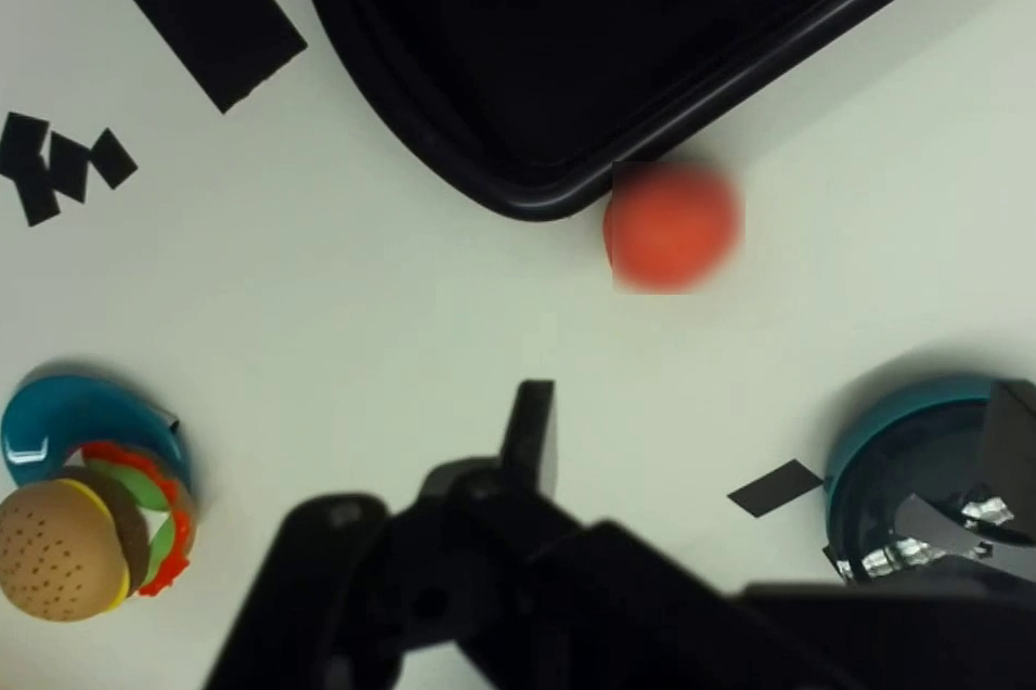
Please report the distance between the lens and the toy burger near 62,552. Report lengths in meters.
Approximately 0.343 meters.
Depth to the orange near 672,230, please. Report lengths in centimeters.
Approximately 28.1 centimeters.
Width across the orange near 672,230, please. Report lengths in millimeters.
Approximately 52 millimeters.
